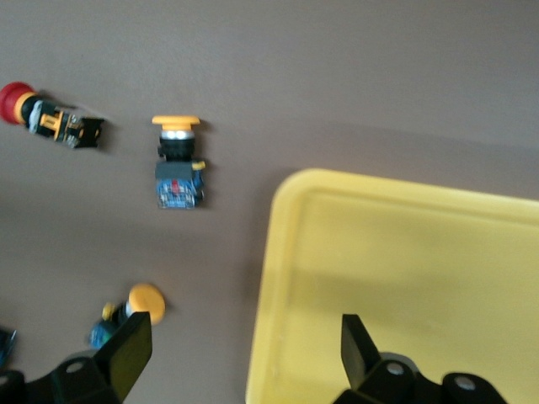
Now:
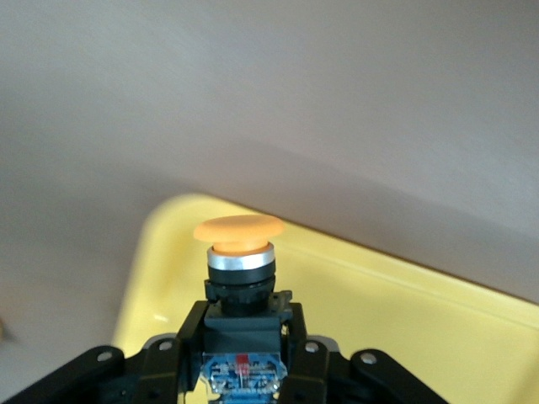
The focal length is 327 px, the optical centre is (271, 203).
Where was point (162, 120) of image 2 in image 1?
[262, 118]
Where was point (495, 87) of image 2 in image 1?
[525, 34]
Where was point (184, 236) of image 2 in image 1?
[295, 198]
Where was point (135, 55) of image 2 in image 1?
[236, 75]
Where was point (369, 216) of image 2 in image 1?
[434, 161]
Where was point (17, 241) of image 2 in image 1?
[169, 228]
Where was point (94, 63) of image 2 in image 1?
[208, 87]
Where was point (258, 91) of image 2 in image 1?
[330, 81]
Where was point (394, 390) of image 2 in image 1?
on the gripper
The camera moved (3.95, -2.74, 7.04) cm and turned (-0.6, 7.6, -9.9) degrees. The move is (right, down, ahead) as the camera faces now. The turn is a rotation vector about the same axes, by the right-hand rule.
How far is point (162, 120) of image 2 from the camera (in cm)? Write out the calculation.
In image 1: (262, 118)
Lens distortion: small
Without the rotation = (262, 118) rotated by (0.6, -7.6, 9.9) degrees = (234, 109)
Parallax in x = 234 − 162 = 72 px
Pixels from centre = 234 − 271 = -37 px
Depth = (focal length × move right − pixels from centre × move ahead) / parallax = (327 × 3.95 − (-37) × 7.04) / 72 = (1291.65 − (-260.48)) / 72 = 1552.13 / 72 = 21.6 cm
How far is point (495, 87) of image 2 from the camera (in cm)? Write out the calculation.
In image 1: (525, 34)
Lens distortion: small
Without the rotation = (525, 34) rotated by (0.6, -7.6, 9.9) degrees = (485, 84)
Parallax in x = 485 − 495 = -10 px
Pixels from centre = 485 − 271 = 214 px
Depth = (focal length × move right − pixels from centre × move ahead) / parallax = (327 × 3.95 − 214 × 7.04) / (-10) = (1291.65 − 1506.56) / (-10) = -214.91 / (-10) = 21.5 cm
